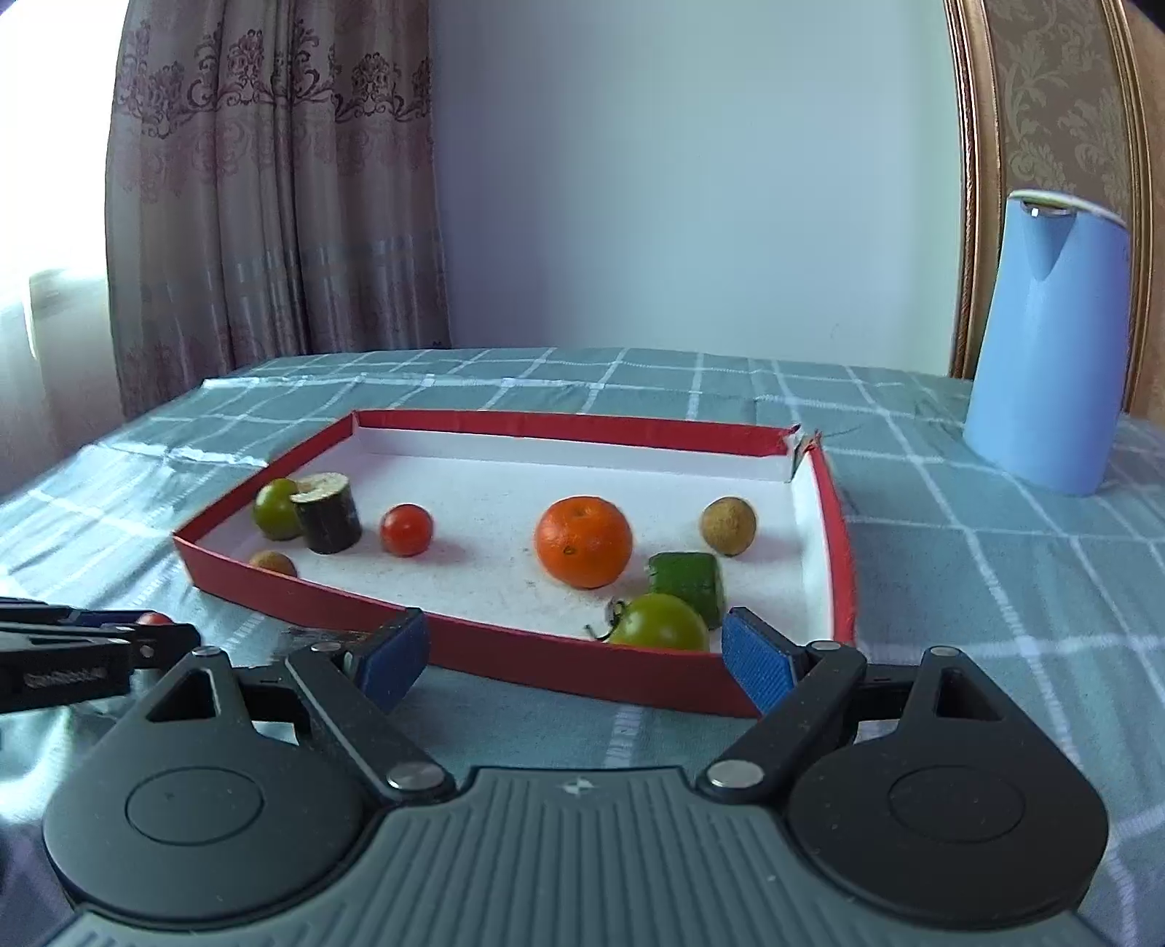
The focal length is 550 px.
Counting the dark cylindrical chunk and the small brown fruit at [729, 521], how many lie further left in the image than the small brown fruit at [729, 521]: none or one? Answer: One
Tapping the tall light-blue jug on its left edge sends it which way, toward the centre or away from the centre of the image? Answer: Away from the centre
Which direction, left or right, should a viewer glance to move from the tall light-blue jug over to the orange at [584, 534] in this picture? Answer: Left
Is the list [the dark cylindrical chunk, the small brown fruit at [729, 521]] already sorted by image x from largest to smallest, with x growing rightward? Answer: No
